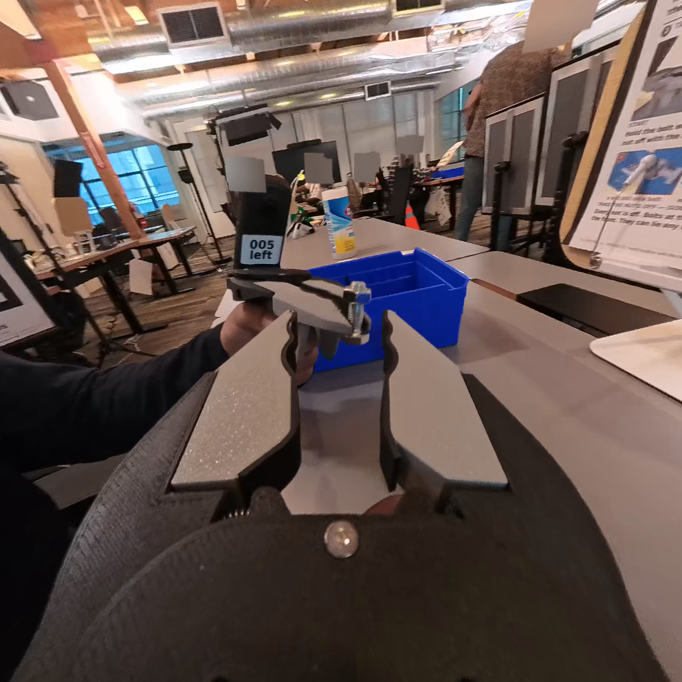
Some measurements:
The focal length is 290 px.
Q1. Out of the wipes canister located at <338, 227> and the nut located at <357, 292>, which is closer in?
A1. The nut.

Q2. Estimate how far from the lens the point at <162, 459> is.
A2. 6.6 centimetres.

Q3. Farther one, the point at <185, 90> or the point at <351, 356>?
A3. The point at <185, 90>.

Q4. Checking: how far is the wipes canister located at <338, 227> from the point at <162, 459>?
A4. 95.7 centimetres.

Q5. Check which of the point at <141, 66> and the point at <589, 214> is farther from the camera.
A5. The point at <141, 66>.

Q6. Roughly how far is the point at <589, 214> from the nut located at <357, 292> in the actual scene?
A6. 31.6 centimetres.

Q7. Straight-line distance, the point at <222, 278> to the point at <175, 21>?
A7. 280.2 centimetres.

